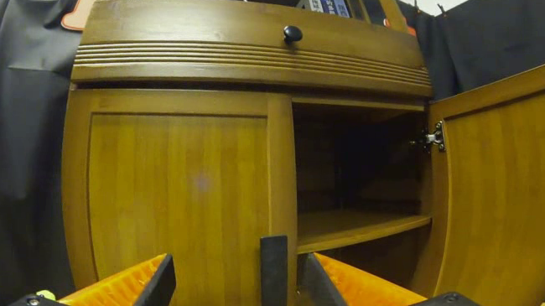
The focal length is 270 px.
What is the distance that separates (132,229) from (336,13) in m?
0.679

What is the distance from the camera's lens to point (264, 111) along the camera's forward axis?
1.003ft

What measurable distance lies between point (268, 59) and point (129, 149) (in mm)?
202

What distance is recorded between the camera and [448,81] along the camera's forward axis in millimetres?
850

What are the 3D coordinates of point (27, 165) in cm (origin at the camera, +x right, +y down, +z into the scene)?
(-55.9, 4.7, 42.5)

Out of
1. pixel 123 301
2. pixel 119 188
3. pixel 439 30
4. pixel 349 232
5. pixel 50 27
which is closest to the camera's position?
pixel 123 301

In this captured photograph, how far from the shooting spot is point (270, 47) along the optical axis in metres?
0.314

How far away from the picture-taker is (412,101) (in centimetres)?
38.9

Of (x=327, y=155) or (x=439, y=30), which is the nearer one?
(x=327, y=155)

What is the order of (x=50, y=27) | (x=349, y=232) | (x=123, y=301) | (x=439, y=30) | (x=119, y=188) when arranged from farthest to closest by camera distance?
(x=439, y=30)
(x=50, y=27)
(x=349, y=232)
(x=119, y=188)
(x=123, y=301)

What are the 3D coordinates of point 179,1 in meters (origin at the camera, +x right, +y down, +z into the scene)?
(-0.120, -0.231, 0.289)

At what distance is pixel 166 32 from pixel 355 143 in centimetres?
49.2

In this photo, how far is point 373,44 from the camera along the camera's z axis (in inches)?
14.68

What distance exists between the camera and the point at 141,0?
0.893 feet

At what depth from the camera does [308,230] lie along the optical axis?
1.319 ft

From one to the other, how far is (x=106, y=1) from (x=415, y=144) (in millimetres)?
547

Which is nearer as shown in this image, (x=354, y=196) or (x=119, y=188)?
(x=119, y=188)

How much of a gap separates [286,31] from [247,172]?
0.201m

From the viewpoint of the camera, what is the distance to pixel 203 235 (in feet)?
0.883

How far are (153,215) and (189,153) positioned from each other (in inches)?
3.36

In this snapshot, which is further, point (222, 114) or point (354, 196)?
point (354, 196)

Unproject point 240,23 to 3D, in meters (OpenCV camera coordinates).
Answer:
(-0.038, -0.191, 0.309)

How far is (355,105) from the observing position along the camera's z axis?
35.8 cm
